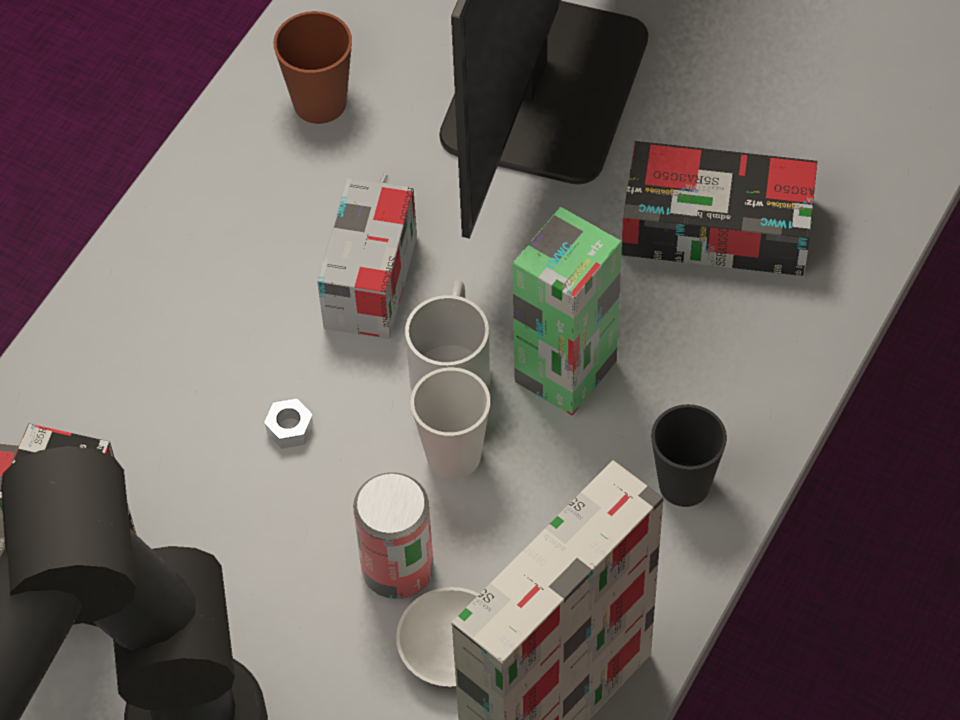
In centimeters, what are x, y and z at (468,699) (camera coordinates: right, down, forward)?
(-0.9, 27.5, 206.5)

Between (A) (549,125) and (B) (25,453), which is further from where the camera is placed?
(A) (549,125)

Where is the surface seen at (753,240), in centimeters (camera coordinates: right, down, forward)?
(26.2, -11.4, 243.6)

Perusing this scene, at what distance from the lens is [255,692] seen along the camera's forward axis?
2.212 metres

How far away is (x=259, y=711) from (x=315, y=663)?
0.274ft

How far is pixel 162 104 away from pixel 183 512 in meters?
1.237

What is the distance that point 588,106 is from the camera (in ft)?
8.461

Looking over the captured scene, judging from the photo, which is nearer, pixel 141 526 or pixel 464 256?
pixel 141 526

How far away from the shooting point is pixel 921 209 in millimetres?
2514

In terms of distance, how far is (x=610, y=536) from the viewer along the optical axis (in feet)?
6.572

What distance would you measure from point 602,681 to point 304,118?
71.3 centimetres

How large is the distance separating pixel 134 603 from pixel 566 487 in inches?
20.95

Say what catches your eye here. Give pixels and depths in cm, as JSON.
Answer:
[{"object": "nut", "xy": [283, 414], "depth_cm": 239.2}]

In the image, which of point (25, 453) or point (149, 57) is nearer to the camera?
point (25, 453)

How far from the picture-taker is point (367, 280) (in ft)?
7.821

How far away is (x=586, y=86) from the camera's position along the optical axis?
8.506ft

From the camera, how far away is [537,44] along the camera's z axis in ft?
8.148

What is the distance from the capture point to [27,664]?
187.4 cm
